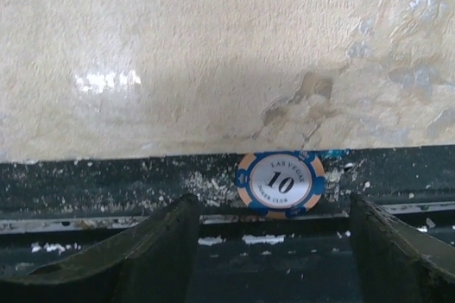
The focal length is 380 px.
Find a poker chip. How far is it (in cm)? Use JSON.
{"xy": [281, 177], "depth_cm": 15.5}
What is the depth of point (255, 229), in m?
0.16
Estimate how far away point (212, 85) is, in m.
0.13
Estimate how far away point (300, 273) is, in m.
0.17
